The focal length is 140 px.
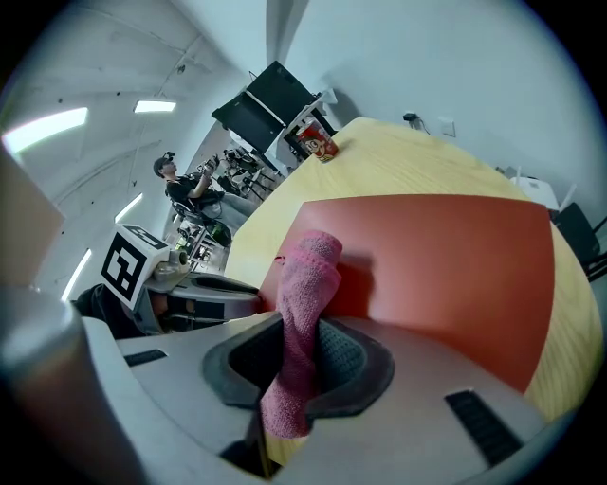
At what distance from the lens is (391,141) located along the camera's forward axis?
0.615 feet

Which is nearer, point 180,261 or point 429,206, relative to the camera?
point 429,206

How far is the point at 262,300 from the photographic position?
17.6 centimetres

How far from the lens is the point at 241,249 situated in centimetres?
43.2

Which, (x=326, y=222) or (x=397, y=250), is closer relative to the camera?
(x=397, y=250)

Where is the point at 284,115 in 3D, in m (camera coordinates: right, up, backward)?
(-0.155, 1.074, -1.019)

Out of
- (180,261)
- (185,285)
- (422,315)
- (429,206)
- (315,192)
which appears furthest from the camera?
(315,192)

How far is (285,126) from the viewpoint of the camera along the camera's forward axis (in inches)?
42.69

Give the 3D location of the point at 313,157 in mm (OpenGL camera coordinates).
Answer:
(32, 223, -366)

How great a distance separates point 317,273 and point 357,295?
3.9cm

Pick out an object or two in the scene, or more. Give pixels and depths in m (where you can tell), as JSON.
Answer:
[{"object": "cloth", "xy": [308, 283], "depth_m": 0.093}, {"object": "red cover", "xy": [446, 255]}]

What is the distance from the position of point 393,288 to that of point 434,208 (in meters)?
0.067

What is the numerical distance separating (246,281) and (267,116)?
1350 millimetres

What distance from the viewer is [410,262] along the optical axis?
0.280 feet

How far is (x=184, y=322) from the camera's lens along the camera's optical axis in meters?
0.121

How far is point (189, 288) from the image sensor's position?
0.130m

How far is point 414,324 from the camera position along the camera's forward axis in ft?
0.220

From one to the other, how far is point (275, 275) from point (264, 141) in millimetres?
1122
